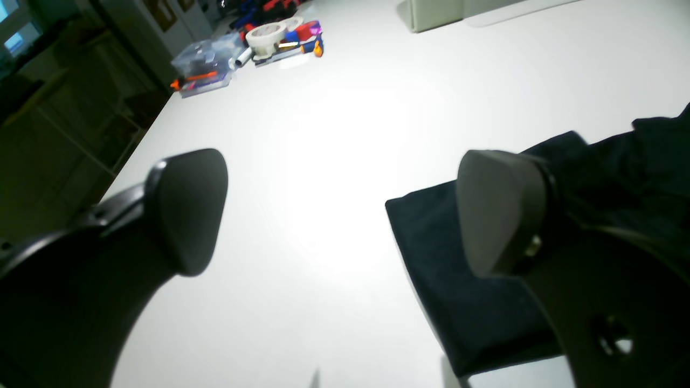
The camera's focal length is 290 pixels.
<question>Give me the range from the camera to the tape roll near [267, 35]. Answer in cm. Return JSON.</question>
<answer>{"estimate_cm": 76.8}</answer>
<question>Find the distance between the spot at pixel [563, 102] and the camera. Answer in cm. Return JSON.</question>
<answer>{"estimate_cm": 36.8}</answer>
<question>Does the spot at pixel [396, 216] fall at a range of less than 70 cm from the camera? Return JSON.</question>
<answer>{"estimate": true}</answer>
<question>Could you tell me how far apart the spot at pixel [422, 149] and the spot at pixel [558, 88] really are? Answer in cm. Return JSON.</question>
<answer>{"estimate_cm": 20.1}</answer>
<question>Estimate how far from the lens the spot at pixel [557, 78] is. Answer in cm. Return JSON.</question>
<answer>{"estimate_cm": 40.1}</answer>
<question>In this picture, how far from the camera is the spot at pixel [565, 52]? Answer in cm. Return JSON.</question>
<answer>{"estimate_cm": 43.3}</answer>
